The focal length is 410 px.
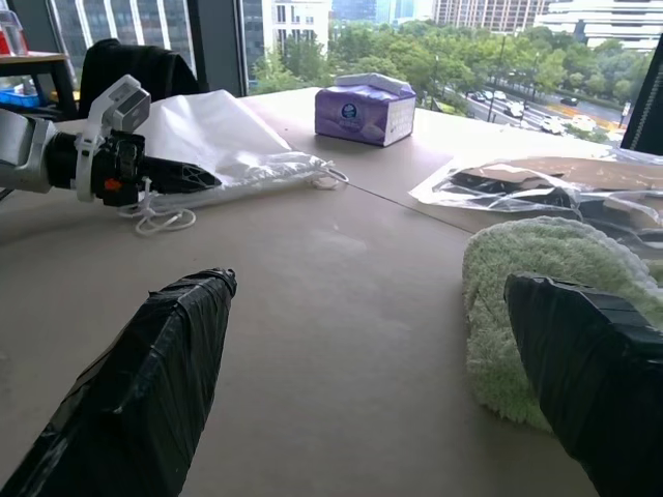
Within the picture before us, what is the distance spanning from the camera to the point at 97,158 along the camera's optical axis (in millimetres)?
329

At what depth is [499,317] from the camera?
0.203 m

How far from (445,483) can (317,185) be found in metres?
0.313

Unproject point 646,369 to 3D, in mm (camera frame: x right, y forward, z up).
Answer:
(47, 60, -18)

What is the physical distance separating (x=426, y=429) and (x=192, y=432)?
0.441 feet

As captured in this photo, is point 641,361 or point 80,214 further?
point 80,214

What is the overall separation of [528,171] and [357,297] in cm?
21.8

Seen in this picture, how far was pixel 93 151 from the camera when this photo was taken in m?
0.327

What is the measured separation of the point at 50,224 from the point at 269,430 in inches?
11.32

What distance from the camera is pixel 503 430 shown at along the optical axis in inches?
7.04

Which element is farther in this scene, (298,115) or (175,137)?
(298,115)

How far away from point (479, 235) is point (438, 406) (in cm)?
12.2

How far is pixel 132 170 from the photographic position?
0.337 m

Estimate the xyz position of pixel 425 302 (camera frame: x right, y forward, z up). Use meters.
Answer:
(0.062, 0.259, -0.035)

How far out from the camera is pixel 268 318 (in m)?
0.246

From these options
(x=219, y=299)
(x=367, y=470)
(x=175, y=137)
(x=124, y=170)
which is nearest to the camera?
(x=219, y=299)

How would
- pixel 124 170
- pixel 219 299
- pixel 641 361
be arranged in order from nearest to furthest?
1. pixel 641 361
2. pixel 219 299
3. pixel 124 170

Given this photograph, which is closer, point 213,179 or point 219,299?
point 219,299

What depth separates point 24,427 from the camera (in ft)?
0.597

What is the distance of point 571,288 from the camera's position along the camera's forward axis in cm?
8.1

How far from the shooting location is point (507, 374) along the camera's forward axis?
0.182m

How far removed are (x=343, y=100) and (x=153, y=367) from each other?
1.790 ft

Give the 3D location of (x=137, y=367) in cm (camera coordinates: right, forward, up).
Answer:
(-2.8, 6.0, -1.8)
